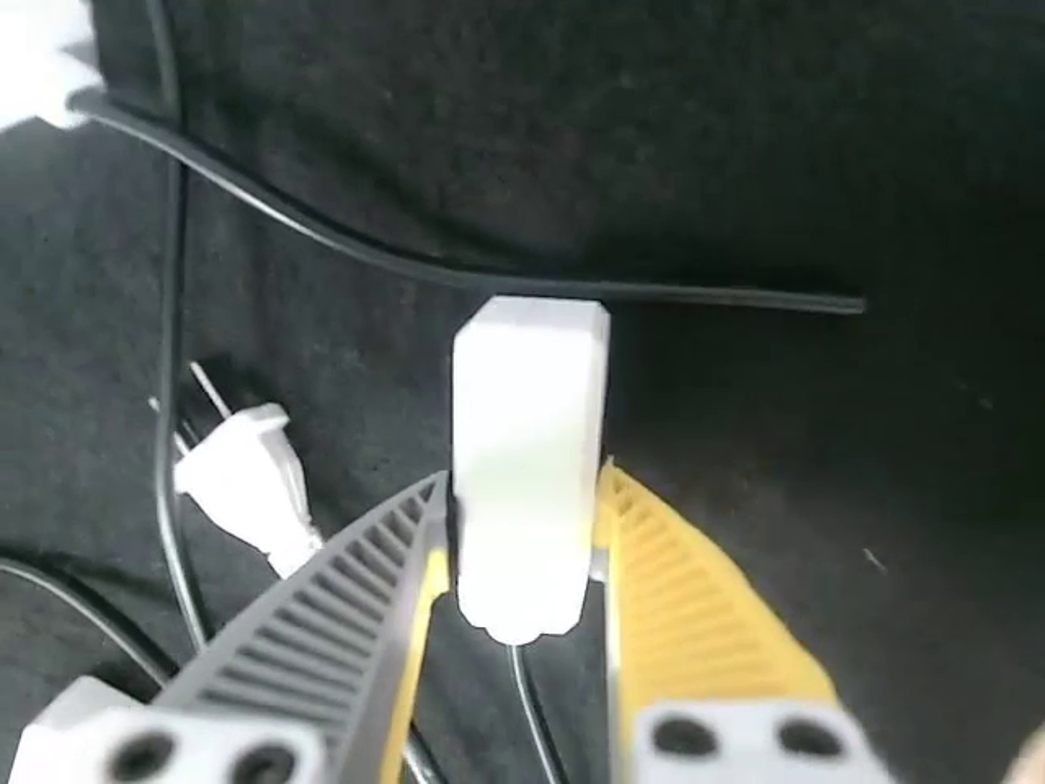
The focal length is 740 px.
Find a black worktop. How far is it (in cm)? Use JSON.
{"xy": [849, 147], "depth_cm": 11.5}
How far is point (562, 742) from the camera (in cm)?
16.1
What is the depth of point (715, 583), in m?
0.099
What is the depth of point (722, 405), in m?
0.131
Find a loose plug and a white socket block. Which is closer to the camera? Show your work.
Loose plug: at (245, 474), depth ~ 14.4 cm
White socket block: at (526, 410), depth ~ 10.9 cm
Comparison: 10.9 < 14.4
Closer: white socket block
